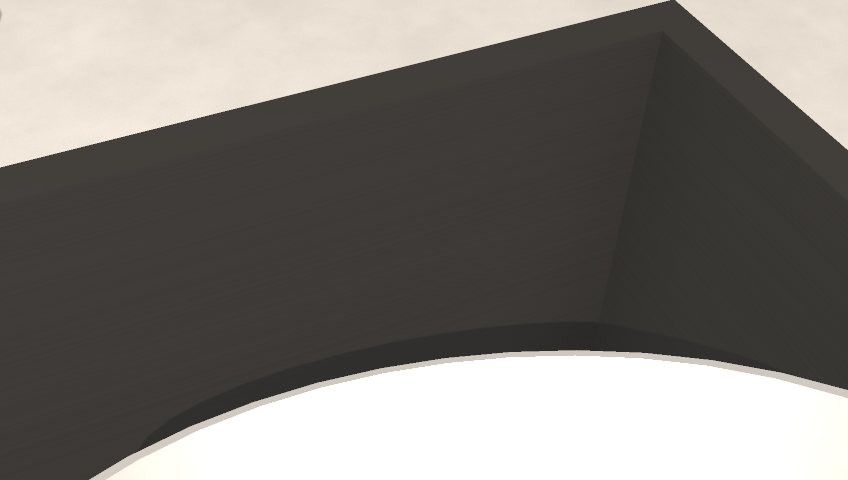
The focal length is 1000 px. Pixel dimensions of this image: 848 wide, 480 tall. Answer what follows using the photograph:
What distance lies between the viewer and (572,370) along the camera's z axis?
0.679ft

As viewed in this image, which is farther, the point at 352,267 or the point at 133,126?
the point at 133,126

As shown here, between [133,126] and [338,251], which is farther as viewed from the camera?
[133,126]

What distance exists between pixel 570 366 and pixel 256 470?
0.219ft

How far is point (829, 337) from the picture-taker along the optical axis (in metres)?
0.22

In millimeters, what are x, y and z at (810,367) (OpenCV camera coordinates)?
(87, 29, 226)

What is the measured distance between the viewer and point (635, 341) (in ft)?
0.98

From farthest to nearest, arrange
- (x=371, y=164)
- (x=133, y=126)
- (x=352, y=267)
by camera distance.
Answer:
(x=133, y=126) > (x=352, y=267) > (x=371, y=164)

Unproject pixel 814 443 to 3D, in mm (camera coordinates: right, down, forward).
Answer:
(70, 36, 180)

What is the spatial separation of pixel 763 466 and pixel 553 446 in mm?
42

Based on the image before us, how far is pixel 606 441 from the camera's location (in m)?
0.20

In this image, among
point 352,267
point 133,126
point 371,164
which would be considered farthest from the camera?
point 133,126

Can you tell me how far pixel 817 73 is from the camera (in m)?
0.52

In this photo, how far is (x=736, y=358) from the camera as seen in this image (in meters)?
0.25

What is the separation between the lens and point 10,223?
19.9 cm

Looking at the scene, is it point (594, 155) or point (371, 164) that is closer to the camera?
point (371, 164)

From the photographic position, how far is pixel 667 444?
19.8 cm

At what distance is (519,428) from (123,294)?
0.09 meters

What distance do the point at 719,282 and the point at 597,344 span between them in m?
0.08

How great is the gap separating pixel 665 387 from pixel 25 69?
41.7 centimetres

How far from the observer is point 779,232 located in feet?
0.73

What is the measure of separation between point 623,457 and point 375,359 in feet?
0.32

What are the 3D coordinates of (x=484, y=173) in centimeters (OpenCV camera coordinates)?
(1.5, -1.6, 24.8)
